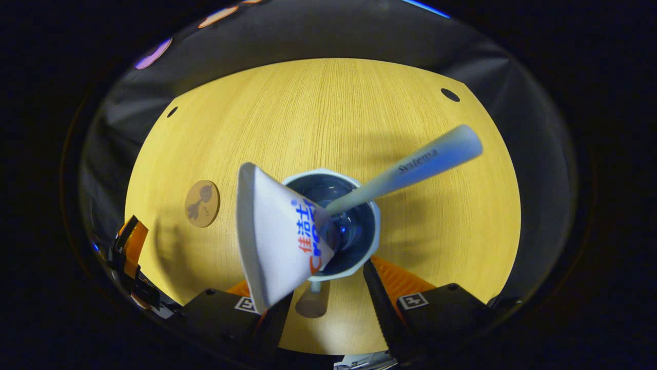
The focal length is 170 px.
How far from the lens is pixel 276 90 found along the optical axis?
0.846 ft

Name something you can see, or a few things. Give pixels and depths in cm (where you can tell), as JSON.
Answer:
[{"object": "wooden desktop", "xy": [318, 118], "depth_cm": 23.0}, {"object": "white toothpaste", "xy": [280, 236]}, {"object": "cup", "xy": [354, 241]}, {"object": "toothbrush", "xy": [410, 167]}]

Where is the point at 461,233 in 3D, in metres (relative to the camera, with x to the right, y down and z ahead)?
(0.193, 0.073, 0.174)

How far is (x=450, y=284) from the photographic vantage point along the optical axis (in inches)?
2.38

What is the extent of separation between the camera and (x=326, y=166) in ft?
0.675

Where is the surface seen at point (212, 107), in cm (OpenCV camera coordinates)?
(-26.6, -21.2, 26.0)

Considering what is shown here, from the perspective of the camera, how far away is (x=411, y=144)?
21.3 cm

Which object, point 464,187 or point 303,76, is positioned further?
point 303,76

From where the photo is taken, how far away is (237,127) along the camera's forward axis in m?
0.234

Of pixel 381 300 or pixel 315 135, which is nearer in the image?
pixel 381 300

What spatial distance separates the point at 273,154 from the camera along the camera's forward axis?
21.4 centimetres

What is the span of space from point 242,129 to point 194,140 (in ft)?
0.418

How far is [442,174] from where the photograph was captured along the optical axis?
0.199m

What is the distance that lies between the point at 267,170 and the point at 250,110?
15.2 centimetres

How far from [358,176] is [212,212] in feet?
0.695

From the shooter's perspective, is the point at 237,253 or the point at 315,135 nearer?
the point at 237,253

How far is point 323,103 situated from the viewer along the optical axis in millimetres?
240

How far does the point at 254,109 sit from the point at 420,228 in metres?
0.340
